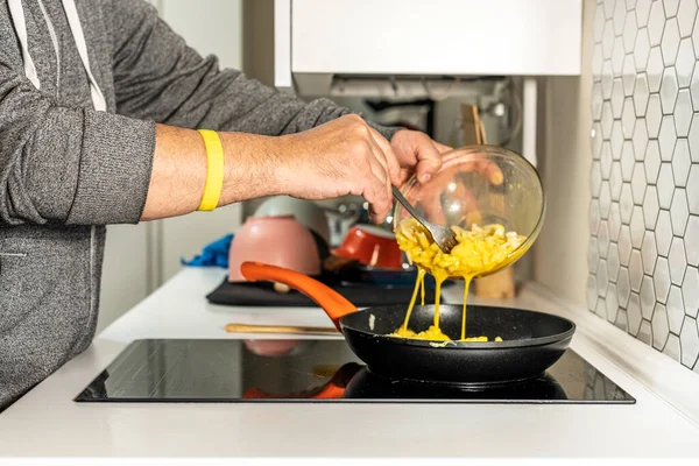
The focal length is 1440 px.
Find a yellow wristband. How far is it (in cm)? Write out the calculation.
Position in the image: (212, 170)
Endpoints: (211, 210), (212, 131)
Apparent size = √((212 - 211)² + (210 - 131)²) = 79 px
Physical size ≈ 8.0 cm
Depth = focal length × physical size / apparent size = 1440 × 8.0 / 79 = 145.8 cm
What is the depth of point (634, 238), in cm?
168.2
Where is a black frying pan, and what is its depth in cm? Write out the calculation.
Position in the image: (438, 355)
Endpoints: (242, 274), (557, 358)
Apparent size = √((557 - 242)² + (358 - 274)²) = 326 px
Physical size ≈ 33.8 cm
Depth = focal length × physical size / apparent size = 1440 × 33.8 / 326 = 149.3 cm
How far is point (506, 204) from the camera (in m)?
1.67
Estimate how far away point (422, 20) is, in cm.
189.2
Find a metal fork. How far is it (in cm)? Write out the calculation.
Position in the image: (433, 230)
Endpoints: (393, 191), (453, 247)
Apparent size = √((453 - 393)² + (247 - 191)²) = 82 px
Physical size ≈ 9.1 cm
Depth = focal length × physical size / apparent size = 1440 × 9.1 / 82 = 159.8 cm
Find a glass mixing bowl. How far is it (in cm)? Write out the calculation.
Position in the image: (481, 193)
Endpoints: (402, 186), (544, 200)
Apparent size = √((544 - 402)² + (200 - 186)²) = 143 px
Physical size ≈ 16.6 cm
Depth = focal length × physical size / apparent size = 1440 × 16.6 / 143 = 167.2 cm
